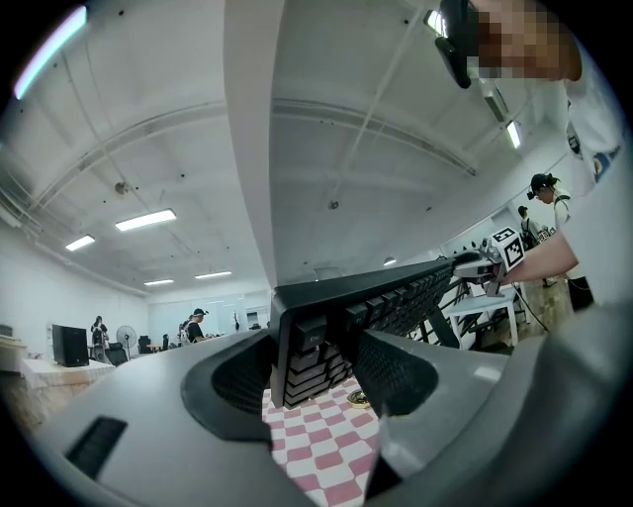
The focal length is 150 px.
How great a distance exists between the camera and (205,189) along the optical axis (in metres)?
2.461

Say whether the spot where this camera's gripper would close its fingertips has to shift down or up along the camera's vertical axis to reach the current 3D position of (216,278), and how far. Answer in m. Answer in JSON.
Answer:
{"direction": "down", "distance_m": 0.955}

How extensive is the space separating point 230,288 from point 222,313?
1084 mm

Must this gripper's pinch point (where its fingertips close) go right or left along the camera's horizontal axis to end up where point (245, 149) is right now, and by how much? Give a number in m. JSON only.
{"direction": "left", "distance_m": 0.429}

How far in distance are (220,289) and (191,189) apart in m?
4.464

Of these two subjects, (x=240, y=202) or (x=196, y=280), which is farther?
(x=196, y=280)

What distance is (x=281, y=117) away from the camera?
149.7 cm

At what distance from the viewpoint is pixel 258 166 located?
888 millimetres

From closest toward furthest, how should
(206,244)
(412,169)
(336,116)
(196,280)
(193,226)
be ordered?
(336,116) < (412,169) < (193,226) < (206,244) < (196,280)

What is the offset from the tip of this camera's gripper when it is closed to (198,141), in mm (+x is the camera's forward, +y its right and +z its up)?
(1503, -1829, 1806)

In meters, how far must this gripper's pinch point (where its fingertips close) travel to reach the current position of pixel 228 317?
6.376

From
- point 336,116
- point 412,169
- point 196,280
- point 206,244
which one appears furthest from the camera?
point 196,280

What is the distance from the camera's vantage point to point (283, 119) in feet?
5.015

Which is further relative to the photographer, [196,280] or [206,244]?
[196,280]

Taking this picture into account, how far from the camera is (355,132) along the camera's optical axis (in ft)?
6.112

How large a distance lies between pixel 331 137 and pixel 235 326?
6.192 m

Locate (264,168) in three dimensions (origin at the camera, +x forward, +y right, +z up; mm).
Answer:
(920, -358, 592)

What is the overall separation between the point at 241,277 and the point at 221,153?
17.309 ft

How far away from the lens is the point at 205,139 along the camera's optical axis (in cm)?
164.0

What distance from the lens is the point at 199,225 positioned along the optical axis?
329.5 cm

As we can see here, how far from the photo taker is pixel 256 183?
1019 mm

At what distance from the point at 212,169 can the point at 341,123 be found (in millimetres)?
2298

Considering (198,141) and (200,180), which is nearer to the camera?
(198,141)

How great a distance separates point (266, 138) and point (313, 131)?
4.925 feet

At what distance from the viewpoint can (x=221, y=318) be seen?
192.47 inches

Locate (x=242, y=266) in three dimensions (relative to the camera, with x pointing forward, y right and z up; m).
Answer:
(5.909, -3.095, -0.516)

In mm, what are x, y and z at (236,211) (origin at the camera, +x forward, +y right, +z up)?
(3339, -1947, 1058)
